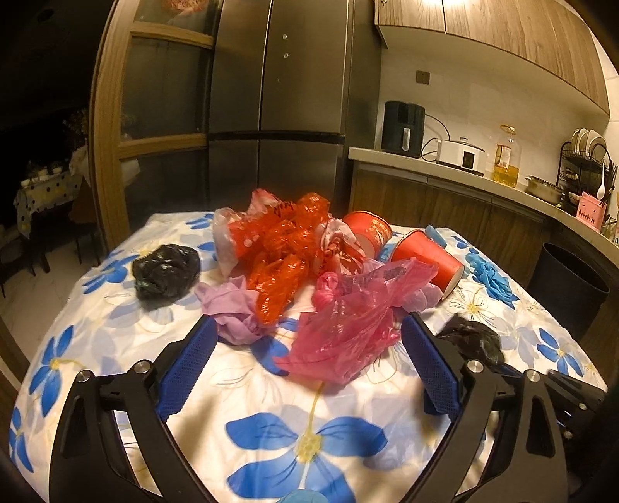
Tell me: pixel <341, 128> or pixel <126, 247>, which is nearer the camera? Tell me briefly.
That would be pixel <126, 247>.
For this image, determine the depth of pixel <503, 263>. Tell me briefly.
Looks like 78.8 cm.
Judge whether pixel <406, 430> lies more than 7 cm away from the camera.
Yes
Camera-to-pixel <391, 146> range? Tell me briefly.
108.8 cm, roughly.
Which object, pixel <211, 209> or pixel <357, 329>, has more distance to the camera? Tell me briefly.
pixel <211, 209>
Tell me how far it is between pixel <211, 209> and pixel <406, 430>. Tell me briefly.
About 129.2 cm.
